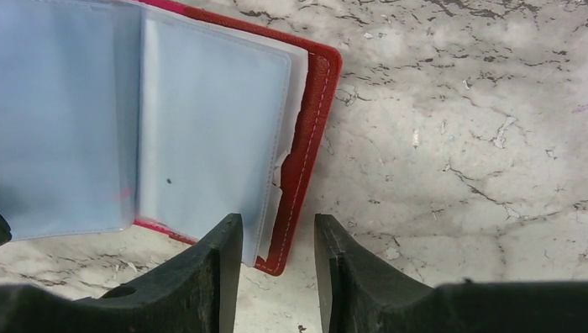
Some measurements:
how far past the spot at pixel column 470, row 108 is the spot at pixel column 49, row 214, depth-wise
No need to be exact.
2 centimeters farther.
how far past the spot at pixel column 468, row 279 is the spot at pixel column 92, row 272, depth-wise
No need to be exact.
4 centimeters farther.
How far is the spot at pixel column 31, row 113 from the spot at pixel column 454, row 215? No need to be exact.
Just about 16 centimeters.
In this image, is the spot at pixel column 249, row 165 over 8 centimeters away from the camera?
Yes
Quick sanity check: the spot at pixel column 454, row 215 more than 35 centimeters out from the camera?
No
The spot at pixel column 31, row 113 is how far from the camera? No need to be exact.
Its depth is about 13 centimeters.
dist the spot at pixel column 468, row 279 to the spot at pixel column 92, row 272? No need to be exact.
Estimated: 19 centimeters.
